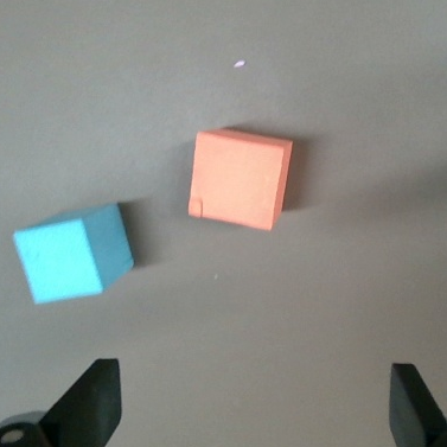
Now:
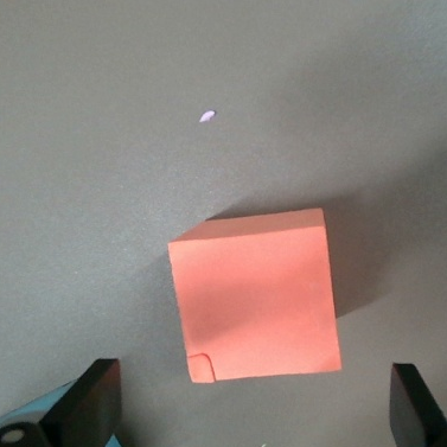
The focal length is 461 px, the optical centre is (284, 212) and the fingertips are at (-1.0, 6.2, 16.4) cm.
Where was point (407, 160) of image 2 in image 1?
[353, 128]
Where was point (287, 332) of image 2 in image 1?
[248, 200]
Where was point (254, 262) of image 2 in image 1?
[241, 157]
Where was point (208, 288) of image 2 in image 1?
[212, 164]
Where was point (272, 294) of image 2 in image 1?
[246, 177]
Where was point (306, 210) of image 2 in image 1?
[282, 139]
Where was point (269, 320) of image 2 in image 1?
[240, 191]
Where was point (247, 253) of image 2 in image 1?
[239, 150]
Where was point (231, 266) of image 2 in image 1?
[228, 155]
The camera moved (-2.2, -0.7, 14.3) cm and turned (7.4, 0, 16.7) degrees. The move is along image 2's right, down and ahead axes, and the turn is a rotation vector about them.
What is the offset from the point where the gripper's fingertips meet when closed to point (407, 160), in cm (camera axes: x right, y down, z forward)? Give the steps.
In image 1: (353, 128)
Lens distortion: small
With the camera's turn undone = (353, 128) rotated by (-7.4, 0, -16.7) degrees = (334, 172)
Disparity in x = 334 − 407 = -73 px
Pixels from centre = 334 − 284 = 50 px
Depth = (focal length × move right − pixels from centre × move ahead) ÷ disparity = (461 × (-2.2) − 50 × 14.3) ÷ (-73) = (-1014.2 − 715) ÷ (-73) = -1729.2 ÷ (-73) = 23.7 cm
Right of the camera = (x − centre x) × depth ÷ focal length = (407 − 284) × 23.7 ÷ 461 = 6.3 cm
Down from the camera = (y − centre y) × depth ÷ focal length = (160 − 212) × 23.7 ÷ 461 = -2.7 cm
Offset = (right, down, depth) − fingertips = (6.3, -2.7, 23.7) − (-1.0, 6.2, 16.4) = (7.3, -8.9, 7.3) cm
Between the fingers? no
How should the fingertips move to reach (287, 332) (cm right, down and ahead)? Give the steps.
In image 1: (248, 200)
Lens distortion: small
With the camera's turn undone = (248, 200) rotated by (-7.4, 0, -16.7) degrees = (254, 270)
Disparity in y = 270 − 332 = -62 px
Pixels from centre = 270 − 212 = 58 px
Depth = (focal length × move down − pixels from centre × move ahead) ÷ disparity = (461 × (-0.7) − 58 × 14.3) ÷ (-62) = (-322.7 − 829.4) ÷ (-62) = -1152.1 ÷ (-62) = 18.6 cm
Right of the camera = (x − centre x) × depth ÷ focal length = (287 − 284) × 18.6 ÷ 461 = 0.1 cm
Down from the camera = (y − centre y) × depth ÷ focal length = (332 − 212) × 18.6 ÷ 461 = 4.8 cm
Offset = (right, down, depth) − fingertips = (0.1, 4.8, 18.6) − (-1.0, 6.2, 16.4) = (1.1, -1.4, 2.2) cm
Between the fingers? no
